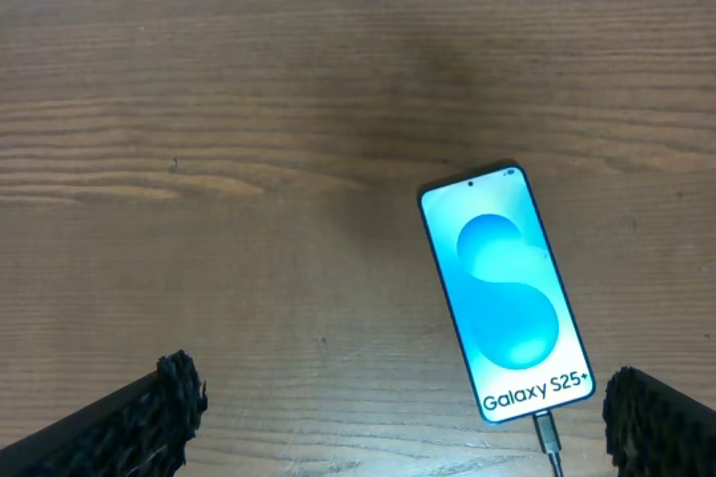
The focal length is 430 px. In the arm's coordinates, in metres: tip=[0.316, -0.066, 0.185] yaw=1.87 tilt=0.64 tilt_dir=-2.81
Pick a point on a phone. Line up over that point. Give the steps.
Phone: pixel (530, 373)
Going straight down, the gripper lands at: (407, 344)
Offset right in the image: about 0.078 m
Offset up in the image: about -0.017 m
Image right, in the arm's axes = (cos(yaw), sin(yaw)) = (cos(1.87), sin(1.87)) = (-0.295, 0.956)
Image up, in the arm's axes = (-sin(yaw), cos(yaw)) = (-0.956, -0.295)
Move = offset right * image right + offset up * image up = 0.078 * (-0.295, 0.956) + (-0.017) * (-0.956, -0.295) = (-0.007, 0.080) m
Target = tip + move = (0.316, -0.066) + (-0.007, 0.080) = (0.309, 0.014) m
Length of the move = sqrt((-0.007)^2 + 0.080^2) = 0.080 m
Lined up before moving (within 0.02 m)? 0.080 >= 0.02, so no
